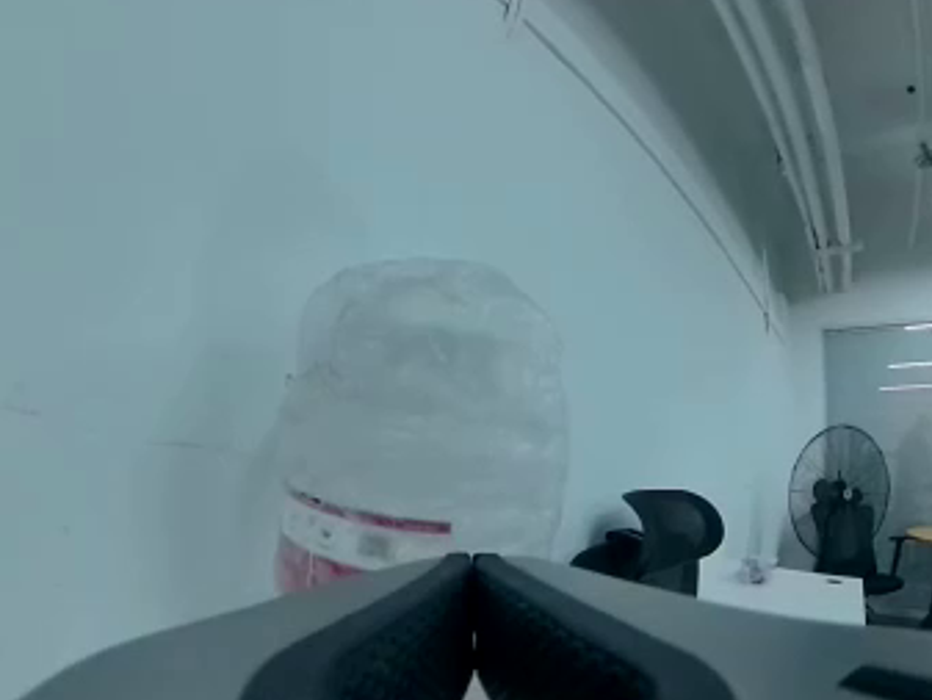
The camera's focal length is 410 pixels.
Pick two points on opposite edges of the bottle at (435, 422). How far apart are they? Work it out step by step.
True size ≈ 22.9 cm
Edge pixels: (277, 426), (567, 420)
Size in pixels = √((567 - 277)² + (426 - 420)²) = 290 px
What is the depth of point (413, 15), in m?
0.592
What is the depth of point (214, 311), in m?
0.391
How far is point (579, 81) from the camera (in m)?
0.937
